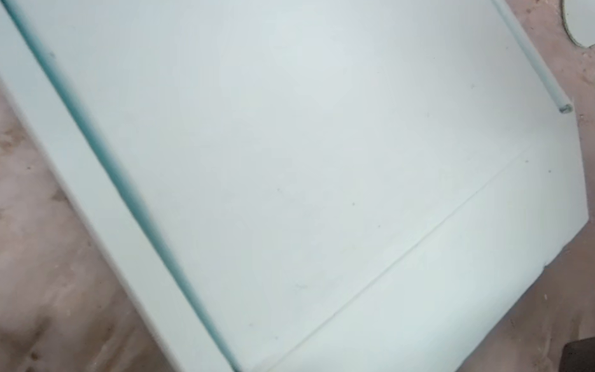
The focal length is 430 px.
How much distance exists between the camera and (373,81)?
0.437ft

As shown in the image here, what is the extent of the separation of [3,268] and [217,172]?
0.066 m

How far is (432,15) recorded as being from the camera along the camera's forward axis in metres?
0.154

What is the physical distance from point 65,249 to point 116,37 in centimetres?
5.6

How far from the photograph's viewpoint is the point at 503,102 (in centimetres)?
15.4

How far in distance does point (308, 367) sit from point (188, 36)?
0.080 meters

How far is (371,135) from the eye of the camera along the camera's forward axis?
0.126 metres

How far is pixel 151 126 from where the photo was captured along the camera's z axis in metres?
0.098

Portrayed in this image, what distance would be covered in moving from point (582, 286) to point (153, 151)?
8.04 inches

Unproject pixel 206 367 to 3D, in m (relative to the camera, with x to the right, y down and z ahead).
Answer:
(-0.019, 0.035, 0.083)

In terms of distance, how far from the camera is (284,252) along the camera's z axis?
0.100 metres

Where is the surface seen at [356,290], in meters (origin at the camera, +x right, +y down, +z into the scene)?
(0.014, 0.025, 0.105)

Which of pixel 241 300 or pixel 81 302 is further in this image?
pixel 81 302

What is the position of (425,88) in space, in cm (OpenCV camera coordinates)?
(3.8, -2.6, 14.1)

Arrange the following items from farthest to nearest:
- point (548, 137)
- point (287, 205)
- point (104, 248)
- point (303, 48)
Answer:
point (548, 137) → point (303, 48) → point (287, 205) → point (104, 248)

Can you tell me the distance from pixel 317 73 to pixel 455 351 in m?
0.083

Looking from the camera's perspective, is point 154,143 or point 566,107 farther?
point 566,107

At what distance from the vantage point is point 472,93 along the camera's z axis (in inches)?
5.87

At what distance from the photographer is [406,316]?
114mm

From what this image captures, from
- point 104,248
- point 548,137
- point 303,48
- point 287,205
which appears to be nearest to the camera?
point 104,248

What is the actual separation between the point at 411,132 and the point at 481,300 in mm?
51

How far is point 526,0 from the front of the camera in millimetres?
263

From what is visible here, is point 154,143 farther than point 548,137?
No
